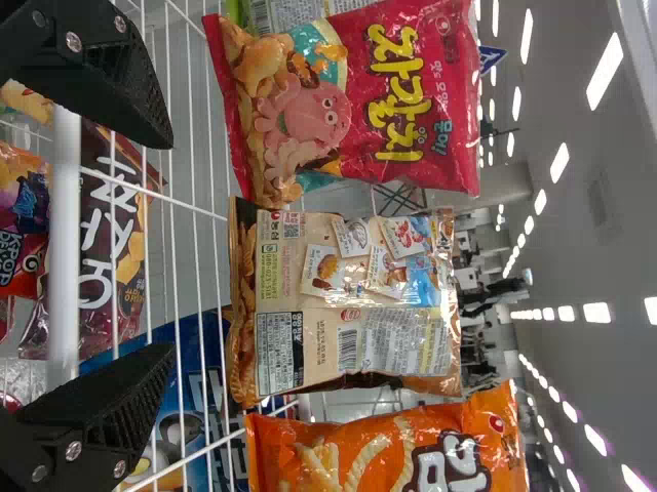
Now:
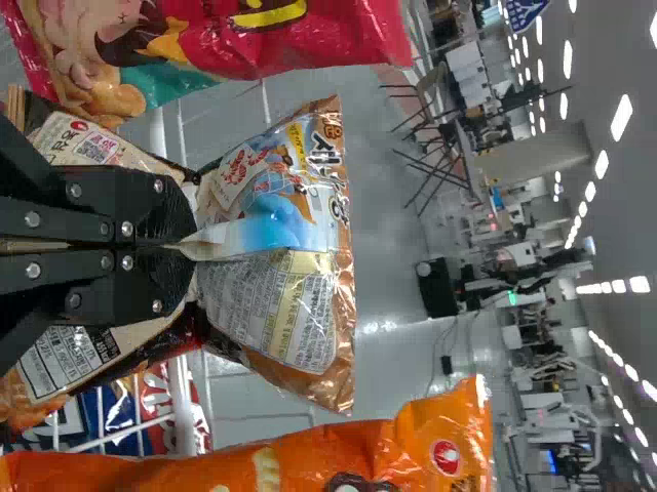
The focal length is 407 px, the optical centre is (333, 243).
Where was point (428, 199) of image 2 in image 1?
hidden
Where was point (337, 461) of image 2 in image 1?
[441, 423]
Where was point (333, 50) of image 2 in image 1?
[433, 181]
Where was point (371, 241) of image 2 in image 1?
hidden
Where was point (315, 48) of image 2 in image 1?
[422, 178]
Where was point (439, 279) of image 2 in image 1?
hidden
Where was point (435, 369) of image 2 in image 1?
hidden
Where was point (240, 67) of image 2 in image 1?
[370, 180]
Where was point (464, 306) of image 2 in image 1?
hidden
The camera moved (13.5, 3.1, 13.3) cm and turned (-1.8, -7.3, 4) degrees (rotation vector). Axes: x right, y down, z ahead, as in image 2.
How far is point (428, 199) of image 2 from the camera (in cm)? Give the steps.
Same point in image 1: hidden, so can't triangulate
Estimated depth: about 462.8 cm
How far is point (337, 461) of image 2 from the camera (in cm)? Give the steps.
Same point in image 1: (441, 423)
Lens distortion: small
With the camera's turn undone = (441, 423) rotated by (1.8, 7.3, -4) degrees = (509, 406)
Disparity in x = 509 - 337 = 172 px
Pixels from centre = 509 - 333 = 176 px
Depth = (focal length * move right - pixels from centre * move ahead) / disparity = (407 * 13.5 - 176 * 13.3) / 172 = (5494.5 - 2340.8) / 172 = 3153.7 / 172 = 18.3 cm
